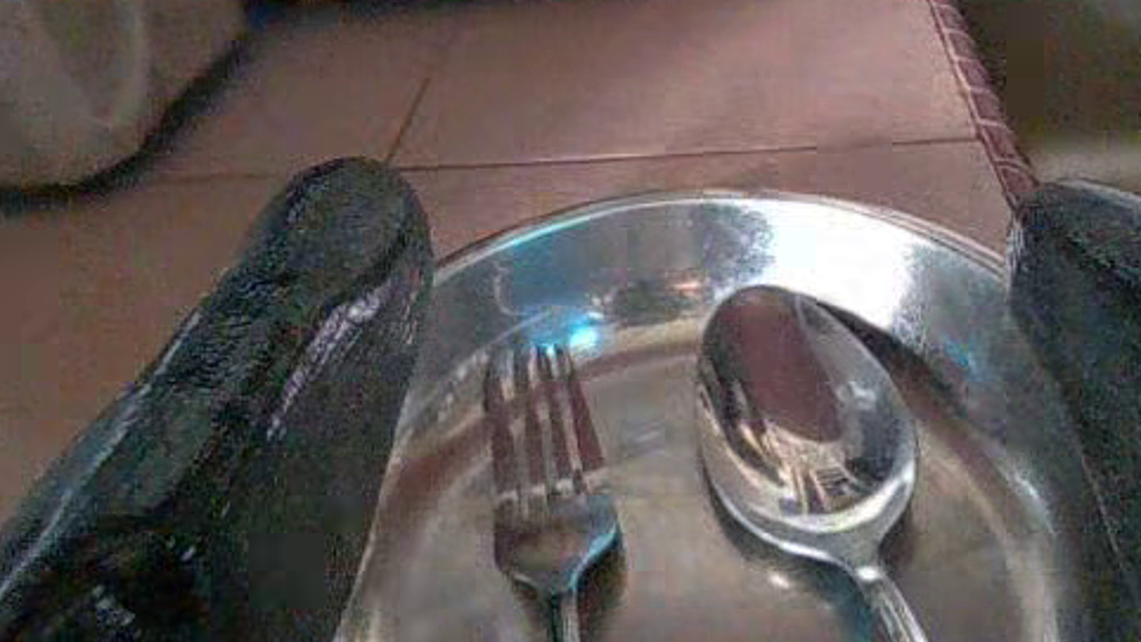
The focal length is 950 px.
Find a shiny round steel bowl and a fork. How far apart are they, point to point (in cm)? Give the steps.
Shiny round steel bowl: pixel (983, 406), depth ≈ 18.0 cm
Fork: pixel (548, 508), depth ≈ 18.2 cm
Difference across the image ≈ 8.5 cm
Depth difference = 18.2 - 18.0 = 0.2 cm
Distance = sqrt(difference across the image^2 + depth difference^2) = sqrt(8.5^2 + 0.2^2) = 8.5 cm
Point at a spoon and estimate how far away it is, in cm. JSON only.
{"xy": [813, 439], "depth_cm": 17.7}
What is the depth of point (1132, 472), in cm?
8.0
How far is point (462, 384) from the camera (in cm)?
20.0
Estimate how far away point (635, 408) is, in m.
0.20
